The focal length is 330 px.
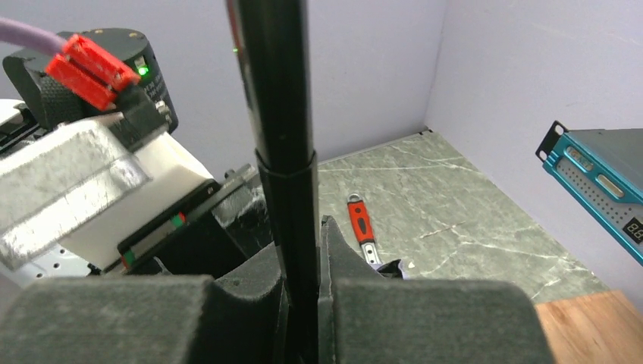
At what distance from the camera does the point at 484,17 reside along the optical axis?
637mm

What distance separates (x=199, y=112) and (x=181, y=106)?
0.034 metres

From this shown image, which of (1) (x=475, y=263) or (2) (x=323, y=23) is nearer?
(1) (x=475, y=263)

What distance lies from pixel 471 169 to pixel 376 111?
0.869 ft

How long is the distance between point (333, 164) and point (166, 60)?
410 millimetres

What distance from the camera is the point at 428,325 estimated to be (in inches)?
1.23

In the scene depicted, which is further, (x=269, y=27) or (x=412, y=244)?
(x=412, y=244)

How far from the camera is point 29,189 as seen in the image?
97mm

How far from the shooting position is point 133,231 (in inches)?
5.59

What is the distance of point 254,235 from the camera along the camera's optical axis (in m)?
0.155

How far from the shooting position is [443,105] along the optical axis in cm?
81.9

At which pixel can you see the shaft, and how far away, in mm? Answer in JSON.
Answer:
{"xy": [284, 114], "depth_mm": 45}

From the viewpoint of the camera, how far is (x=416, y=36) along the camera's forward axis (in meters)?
0.730

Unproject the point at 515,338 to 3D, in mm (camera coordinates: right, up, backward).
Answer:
(18, -15, -31)

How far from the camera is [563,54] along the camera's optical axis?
0.523 meters

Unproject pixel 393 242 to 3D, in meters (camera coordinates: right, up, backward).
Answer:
(0.124, -0.117, -0.623)

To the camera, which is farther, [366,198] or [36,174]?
[366,198]

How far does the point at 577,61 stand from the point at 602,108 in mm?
82
